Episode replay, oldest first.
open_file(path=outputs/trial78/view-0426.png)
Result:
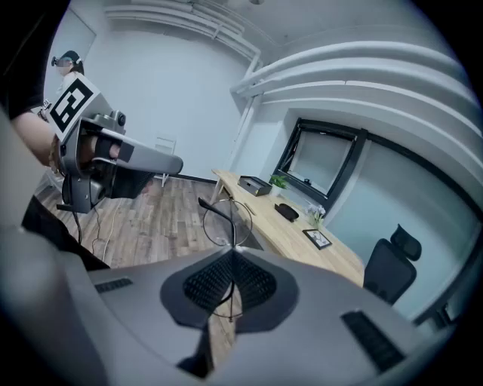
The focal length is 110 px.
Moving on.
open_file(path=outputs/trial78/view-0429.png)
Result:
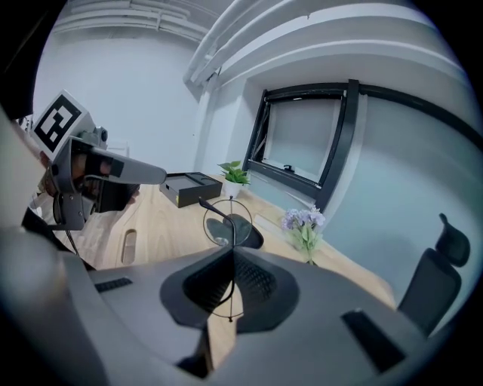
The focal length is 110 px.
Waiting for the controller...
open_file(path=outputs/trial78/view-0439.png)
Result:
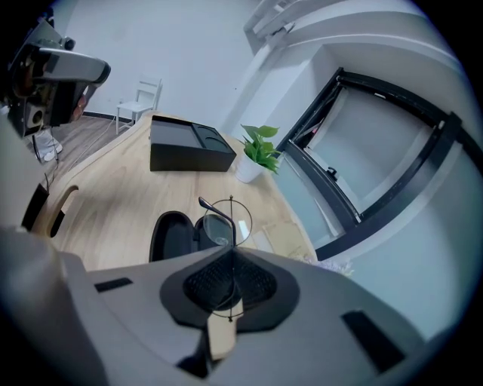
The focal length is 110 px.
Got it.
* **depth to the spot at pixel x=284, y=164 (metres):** 1.0
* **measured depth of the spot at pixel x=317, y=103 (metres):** 0.7
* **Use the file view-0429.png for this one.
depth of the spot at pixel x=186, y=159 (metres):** 1.8
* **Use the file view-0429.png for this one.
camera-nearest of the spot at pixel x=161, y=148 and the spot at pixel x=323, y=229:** spot at pixel x=323, y=229
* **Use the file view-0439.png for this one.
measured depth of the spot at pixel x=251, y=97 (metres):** 1.2
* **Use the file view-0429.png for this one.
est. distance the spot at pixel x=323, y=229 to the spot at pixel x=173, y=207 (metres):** 1.0
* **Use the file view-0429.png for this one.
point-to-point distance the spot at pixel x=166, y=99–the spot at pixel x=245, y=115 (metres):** 1.4
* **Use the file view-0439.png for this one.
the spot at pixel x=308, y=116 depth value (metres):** 0.8
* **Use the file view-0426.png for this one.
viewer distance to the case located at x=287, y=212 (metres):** 0.7
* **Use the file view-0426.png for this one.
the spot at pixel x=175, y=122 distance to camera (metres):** 1.7
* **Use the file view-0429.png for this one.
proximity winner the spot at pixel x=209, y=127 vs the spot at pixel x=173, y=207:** spot at pixel x=173, y=207
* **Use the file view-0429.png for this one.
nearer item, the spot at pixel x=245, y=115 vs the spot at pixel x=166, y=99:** spot at pixel x=245, y=115
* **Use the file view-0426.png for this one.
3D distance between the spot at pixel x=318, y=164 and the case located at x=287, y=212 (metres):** 1.1
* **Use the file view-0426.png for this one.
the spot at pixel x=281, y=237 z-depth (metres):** 0.5
